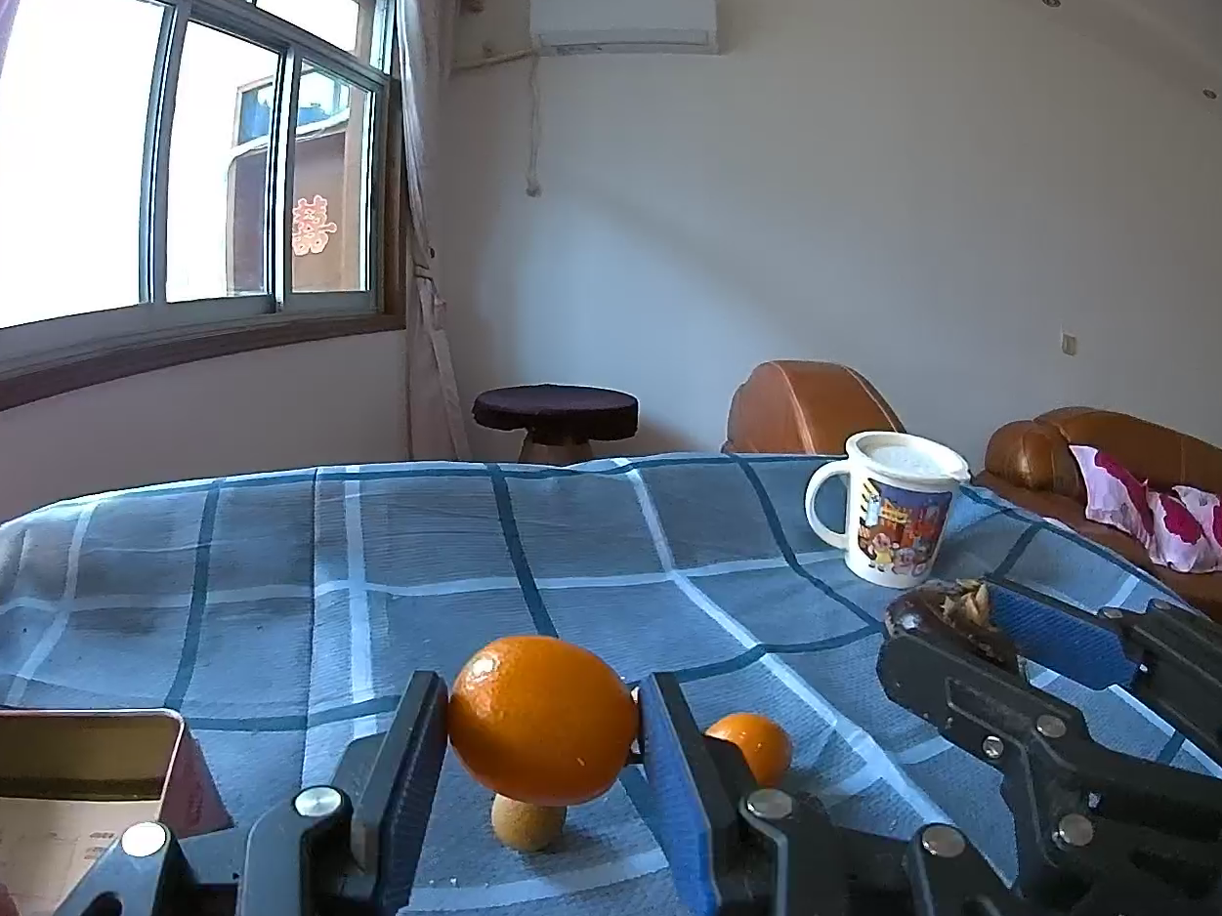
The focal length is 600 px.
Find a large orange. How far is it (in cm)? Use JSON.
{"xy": [542, 722], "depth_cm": 10.8}
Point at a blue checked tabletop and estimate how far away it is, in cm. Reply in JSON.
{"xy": [435, 563], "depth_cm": 37.3}
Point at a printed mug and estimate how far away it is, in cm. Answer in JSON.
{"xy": [889, 520], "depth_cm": 37.2}
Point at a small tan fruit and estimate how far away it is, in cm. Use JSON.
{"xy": [527, 822], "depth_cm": 18.6}
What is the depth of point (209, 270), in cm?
140.2
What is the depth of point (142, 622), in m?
0.305
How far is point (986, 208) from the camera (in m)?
1.767
